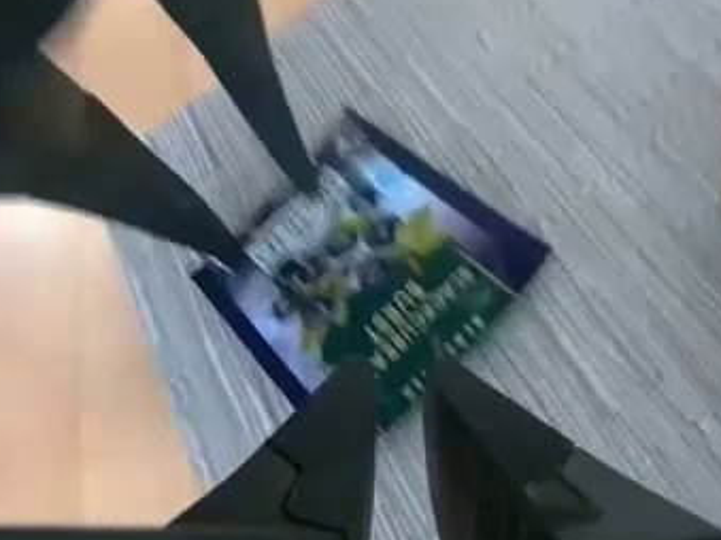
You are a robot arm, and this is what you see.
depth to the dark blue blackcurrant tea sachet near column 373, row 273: 17.3 centimeters.
